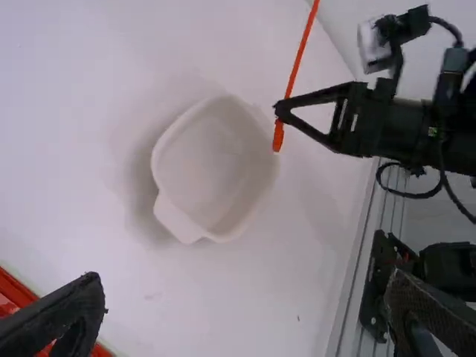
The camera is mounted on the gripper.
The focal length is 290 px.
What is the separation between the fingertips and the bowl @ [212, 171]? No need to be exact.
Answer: 303 mm
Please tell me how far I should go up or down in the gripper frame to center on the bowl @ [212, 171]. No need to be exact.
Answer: down: 87 mm
